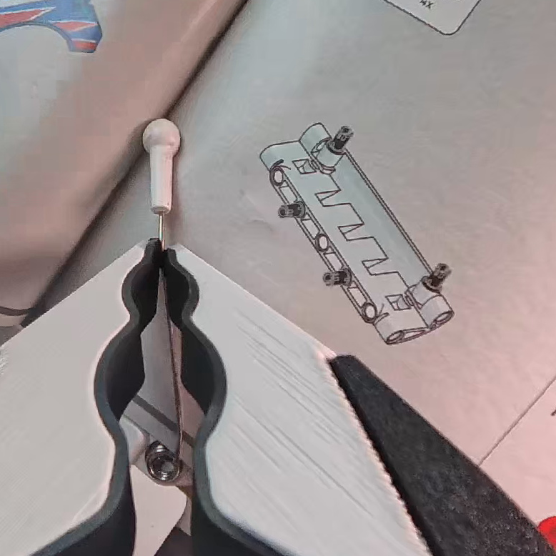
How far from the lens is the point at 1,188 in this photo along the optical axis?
14.2 centimetres

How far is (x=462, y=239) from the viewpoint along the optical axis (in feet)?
0.511

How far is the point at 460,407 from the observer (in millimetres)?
156

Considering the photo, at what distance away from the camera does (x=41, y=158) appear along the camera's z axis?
14.4cm

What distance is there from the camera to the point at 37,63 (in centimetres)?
14.4

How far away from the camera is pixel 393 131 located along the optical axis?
155mm

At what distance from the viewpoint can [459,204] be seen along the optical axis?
0.156 meters
